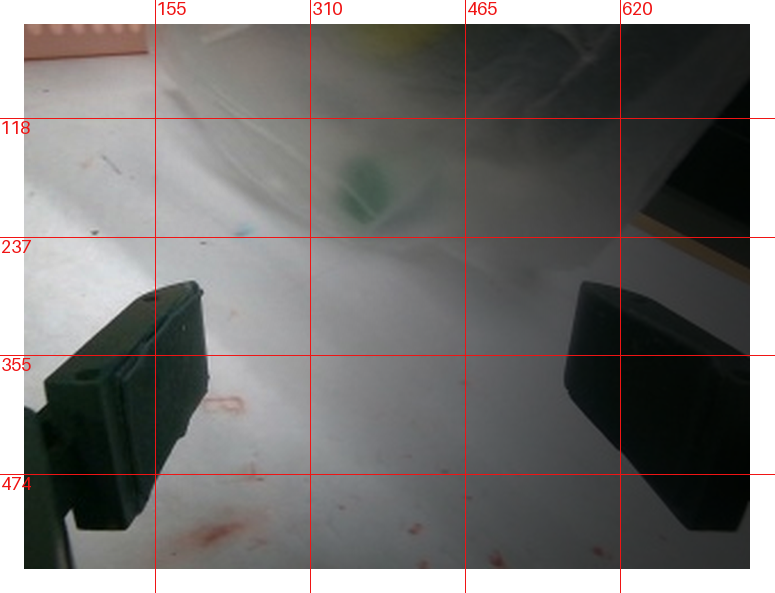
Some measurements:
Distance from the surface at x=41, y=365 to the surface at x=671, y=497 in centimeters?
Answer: 17.8 cm
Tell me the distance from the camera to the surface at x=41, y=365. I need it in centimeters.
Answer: 15.6 cm
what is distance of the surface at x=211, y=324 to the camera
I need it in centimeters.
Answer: 19.3 cm
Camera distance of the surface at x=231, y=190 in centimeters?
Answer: 26.9 cm
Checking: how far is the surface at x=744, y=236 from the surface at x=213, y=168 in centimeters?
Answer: 164.4 cm
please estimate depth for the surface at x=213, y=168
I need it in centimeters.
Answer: 28.3 cm
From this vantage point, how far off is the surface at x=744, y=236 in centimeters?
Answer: 148.4 cm
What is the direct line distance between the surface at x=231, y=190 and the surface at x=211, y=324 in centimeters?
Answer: 10.5 cm
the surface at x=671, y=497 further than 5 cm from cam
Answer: yes
